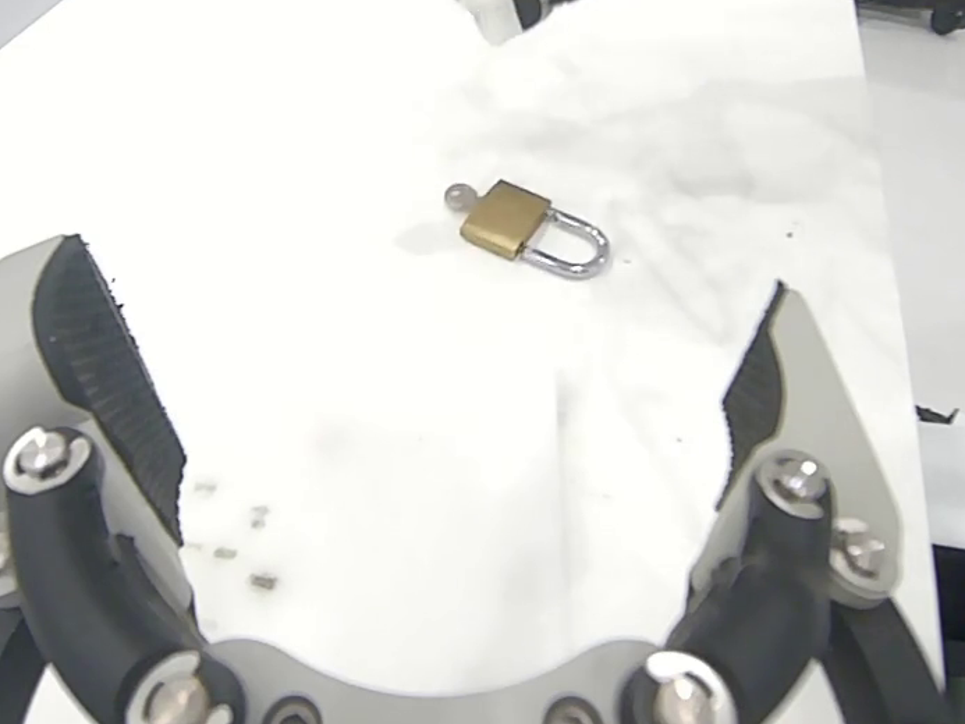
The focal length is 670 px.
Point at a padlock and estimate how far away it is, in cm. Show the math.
Pixel: (504, 217)
Edge pixels: (445, 196), (608, 261)
Size in the image = sqrt((608 - 445)^2 + (261 - 196)^2) = 175 px
Physical size: about 9.7 cm
Depth = focal length * physical size / size in the image = 670 * 9.7 / 175 = 37.1 cm
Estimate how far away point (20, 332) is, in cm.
8.9
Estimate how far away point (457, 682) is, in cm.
22.7
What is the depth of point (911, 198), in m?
1.311
